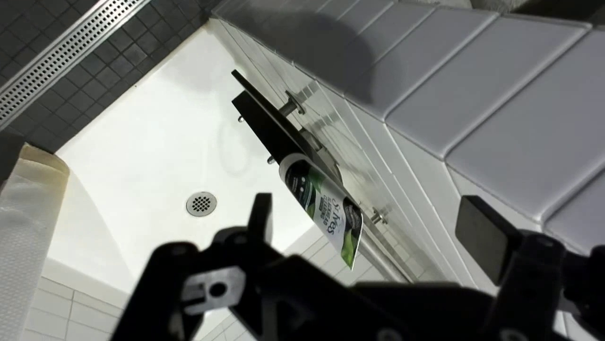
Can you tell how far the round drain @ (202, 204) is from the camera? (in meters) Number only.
1.377
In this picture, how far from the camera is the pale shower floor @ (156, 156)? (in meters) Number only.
1.200
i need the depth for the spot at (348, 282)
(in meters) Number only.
1.385
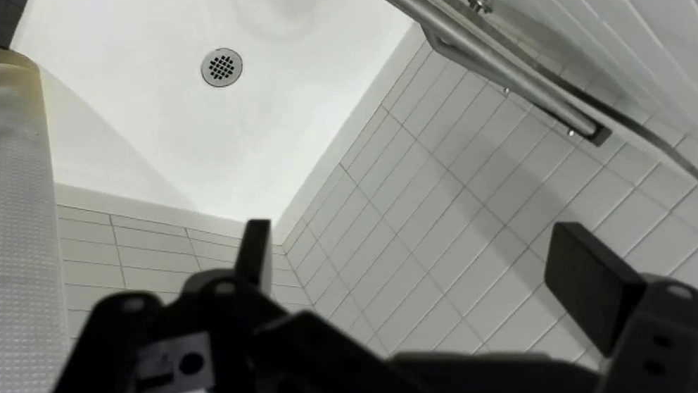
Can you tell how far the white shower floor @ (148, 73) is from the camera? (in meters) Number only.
1.307
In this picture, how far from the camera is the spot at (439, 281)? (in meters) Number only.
1.319
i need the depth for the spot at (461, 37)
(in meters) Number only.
0.687
